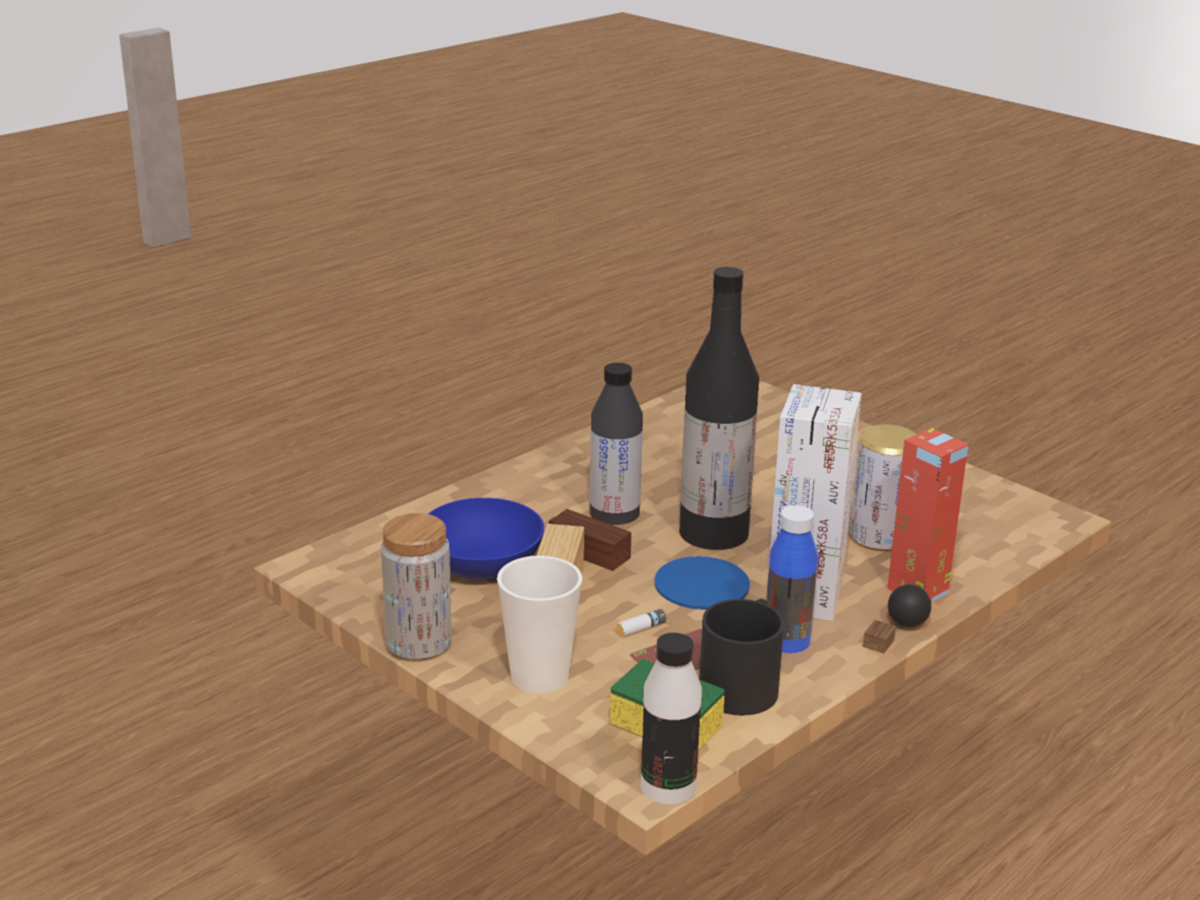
Is the cup at (539, 620) more than 0.09 meters in width?
No.

Guess the length of the bottle at (720, 427). Give it in meters. Roughly is fine.
0.3 meters.

Estimate how far from the lens the cup at (539, 620) is. Give it in meters. Roughly is fine.
1.4 meters.

Is the width of the bottle at (720, 427) above 0.04 meters?
Yes.

